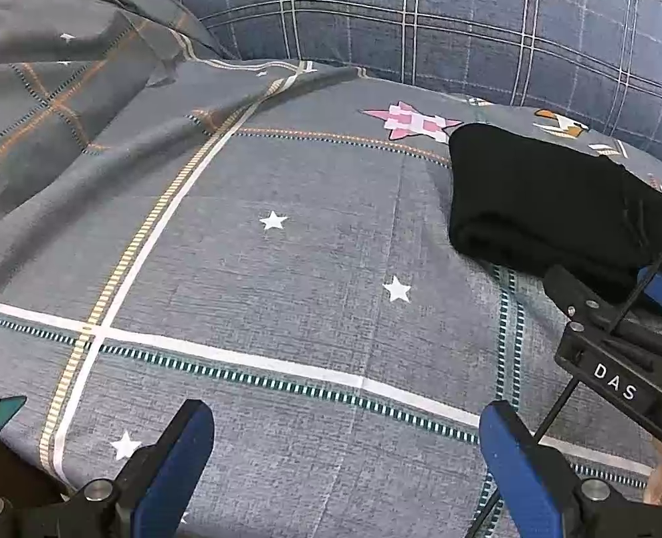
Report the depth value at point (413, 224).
271 millimetres
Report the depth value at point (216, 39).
495 millimetres
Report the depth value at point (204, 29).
478 millimetres
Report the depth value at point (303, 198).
280 millimetres
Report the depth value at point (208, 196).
278 millimetres
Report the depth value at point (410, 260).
250 millimetres
